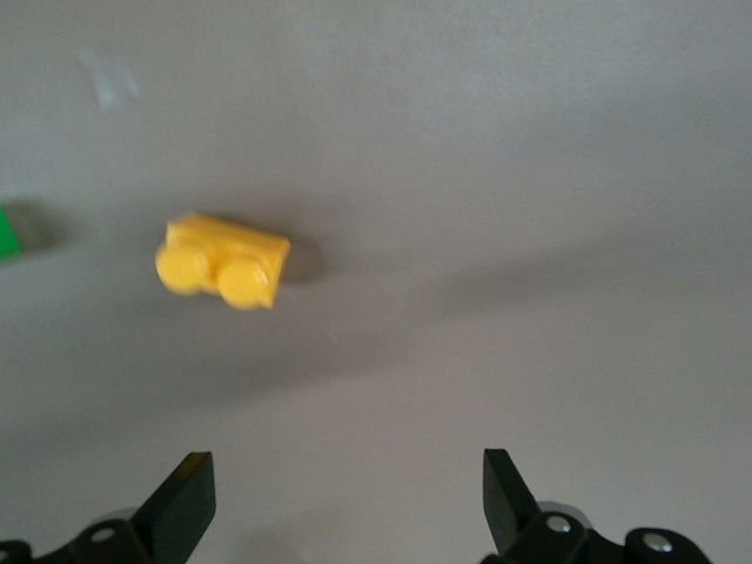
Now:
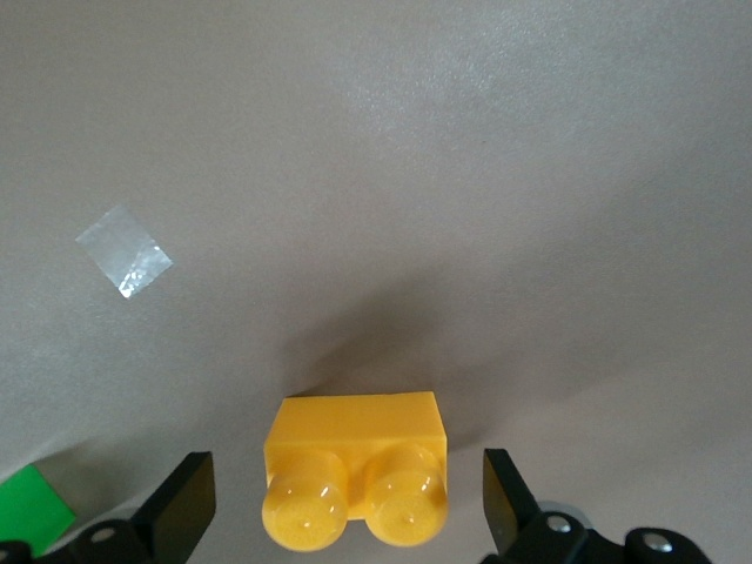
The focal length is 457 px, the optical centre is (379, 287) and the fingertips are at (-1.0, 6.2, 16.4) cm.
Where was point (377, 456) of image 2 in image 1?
[237, 253]
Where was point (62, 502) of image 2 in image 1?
[16, 237]
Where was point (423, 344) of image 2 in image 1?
[295, 212]
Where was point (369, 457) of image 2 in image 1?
[232, 254]
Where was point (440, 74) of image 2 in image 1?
[351, 36]
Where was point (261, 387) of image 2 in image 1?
[179, 199]
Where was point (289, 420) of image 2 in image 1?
[190, 220]
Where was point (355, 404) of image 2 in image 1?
[236, 229]
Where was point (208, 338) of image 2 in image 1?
[151, 155]
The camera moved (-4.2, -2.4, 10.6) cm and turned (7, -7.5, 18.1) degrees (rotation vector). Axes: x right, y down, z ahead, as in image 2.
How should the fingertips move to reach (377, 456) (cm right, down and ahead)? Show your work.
Same point in image 1: (237, 253)
Lens distortion: small
Corrected for the turn = (237, 253) rotated by (-7, 7.5, -18.1) degrees = (304, 344)
Disparity in y = 344 - 456 = -112 px
Pixels from centre = 344 - 287 = 57 px
Depth = (focal length × move down - pixels from centre × move ahead) / disparity = (457 × (-2.4) - 57 × 10.6) / (-112) = (-1096.8 - 604.2) / (-112) = -1701 / (-112) = 15.2 cm
Right of the camera = (x - centre x) × depth / focal length = (377 - 379) × 15.2 / 457 = -0.1 cm
Down from the camera = (y - centre y) × depth / focal length = (456 - 287) × 15.2 / 457 = 5.6 cm
From the fingertips = (right, down, depth) - fingertips = (-0.1, 5.6, 15.2) - (-1.0, 6.2, 16.4) = (0.9, -0.6, -1.2) cm
Is that point where the fingertips would close? yes
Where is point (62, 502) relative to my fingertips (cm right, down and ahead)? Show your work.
Same point in image 1: (16, 237)
Lens distortion: small
Corrected for the turn = (16, 237) rotated by (-7, 7.5, -18.1) degrees = (112, 391)
Disparity in y = 391 - 502 = -111 px
Pixels from centre = 391 - 287 = 104 px
Depth = (focal length × move down - pixels from centre × move ahead) / disparity = (457 × (-2.4) - 104 × 10.6) / (-111) = (-1096.8 - 1102.4) / (-111) = -2199.2 / (-111) = 19.8 cm
Right of the camera ≈ -13.9 cm
Down from the camera ≈ 9.4 cm
From the fingertips = (right, down, depth) - fingertips = (-13.9, 9.4, 19.8) - (-1.0, 6.2, 16.4) = (-12.9, 3.2, 3.4) cm
Is that point where the fingertips would close? no
